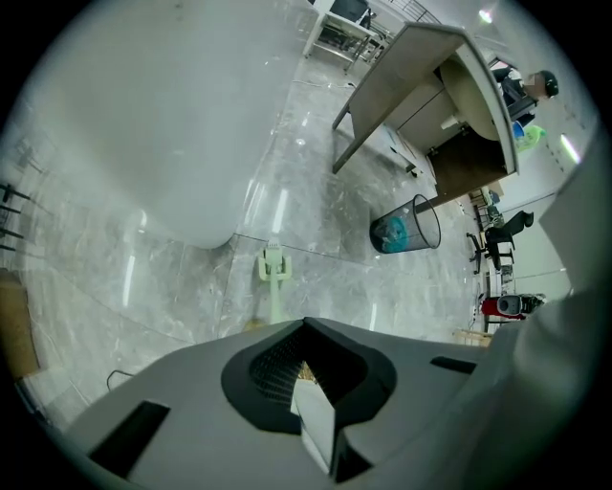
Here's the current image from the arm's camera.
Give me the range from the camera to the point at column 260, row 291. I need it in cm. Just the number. 47.7
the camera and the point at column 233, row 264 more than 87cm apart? no
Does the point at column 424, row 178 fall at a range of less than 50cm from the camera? no
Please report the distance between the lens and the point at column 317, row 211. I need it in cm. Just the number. 61.0
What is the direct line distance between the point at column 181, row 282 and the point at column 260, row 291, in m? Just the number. 0.275
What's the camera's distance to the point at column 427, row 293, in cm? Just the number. 83.0
